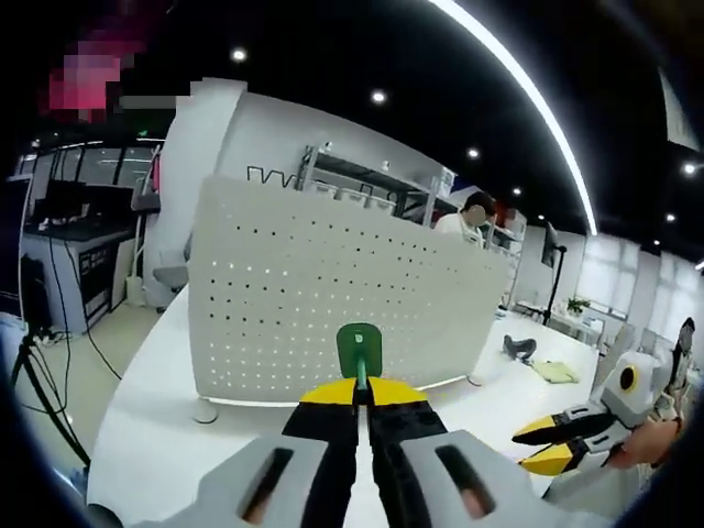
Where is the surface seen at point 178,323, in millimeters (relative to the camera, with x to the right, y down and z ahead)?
(-503, 153, 497)

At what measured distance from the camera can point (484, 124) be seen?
2.281 m

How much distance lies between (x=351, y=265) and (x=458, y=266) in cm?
24.5

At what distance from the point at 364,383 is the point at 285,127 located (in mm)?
2941

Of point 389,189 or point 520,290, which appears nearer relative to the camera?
point 389,189

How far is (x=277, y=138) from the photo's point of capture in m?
2.296

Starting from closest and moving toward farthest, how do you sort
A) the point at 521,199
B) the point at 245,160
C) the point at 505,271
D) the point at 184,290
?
the point at 505,271 < the point at 184,290 < the point at 245,160 < the point at 521,199

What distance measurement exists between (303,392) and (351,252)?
268mm

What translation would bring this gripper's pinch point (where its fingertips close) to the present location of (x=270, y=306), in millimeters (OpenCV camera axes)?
(-126, 3, 195)

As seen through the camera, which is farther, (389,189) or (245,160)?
(389,189)

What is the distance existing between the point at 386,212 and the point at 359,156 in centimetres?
96.7

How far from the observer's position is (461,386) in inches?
21.40

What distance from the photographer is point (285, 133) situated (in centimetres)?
232.1

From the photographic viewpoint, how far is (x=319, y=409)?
0.257 ft

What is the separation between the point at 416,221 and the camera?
10.523ft

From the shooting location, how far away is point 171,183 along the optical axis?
1.670 metres

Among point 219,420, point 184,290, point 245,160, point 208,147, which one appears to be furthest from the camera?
point 245,160

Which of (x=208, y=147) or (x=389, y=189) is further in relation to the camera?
(x=389, y=189)

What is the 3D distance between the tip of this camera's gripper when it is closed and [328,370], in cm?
29.7

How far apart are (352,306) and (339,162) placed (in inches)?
87.11

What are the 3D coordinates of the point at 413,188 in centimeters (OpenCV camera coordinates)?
(69.3, -102.0, 275.8)

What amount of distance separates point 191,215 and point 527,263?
236.32 inches

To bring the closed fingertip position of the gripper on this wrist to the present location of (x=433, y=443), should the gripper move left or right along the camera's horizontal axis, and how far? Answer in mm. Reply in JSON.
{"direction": "right", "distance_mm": 23}

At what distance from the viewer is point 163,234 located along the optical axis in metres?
1.742

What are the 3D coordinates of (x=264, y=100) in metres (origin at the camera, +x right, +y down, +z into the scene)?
(-1.130, -2.040, 2.095)

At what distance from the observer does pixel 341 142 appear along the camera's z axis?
2.645 meters

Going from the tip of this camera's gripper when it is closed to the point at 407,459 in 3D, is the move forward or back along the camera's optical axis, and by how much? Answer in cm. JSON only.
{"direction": "back", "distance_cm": 8.0}
